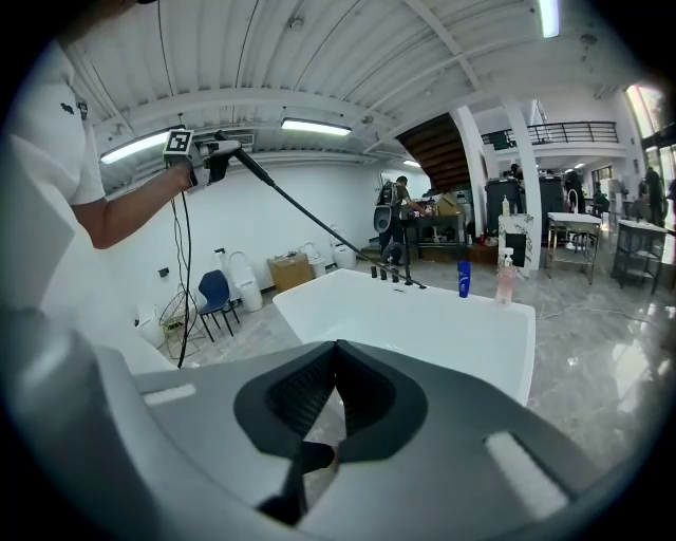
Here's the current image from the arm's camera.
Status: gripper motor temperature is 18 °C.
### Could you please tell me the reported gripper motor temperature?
It is 18 °C.

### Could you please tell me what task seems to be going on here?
Someone seems to be using hand-held grippers to work at a white bathtub, perhaps to clean it.

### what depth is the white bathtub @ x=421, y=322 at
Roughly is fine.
0.9 metres

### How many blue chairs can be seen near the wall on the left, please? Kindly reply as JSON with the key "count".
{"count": 1}

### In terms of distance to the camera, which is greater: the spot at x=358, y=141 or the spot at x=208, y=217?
the spot at x=358, y=141

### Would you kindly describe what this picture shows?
A wide-angle view from a gripper shows a white bathtub with bottles on its rim in a large showroom-like space, with a person holding another gripper device on the left and more people in the background.

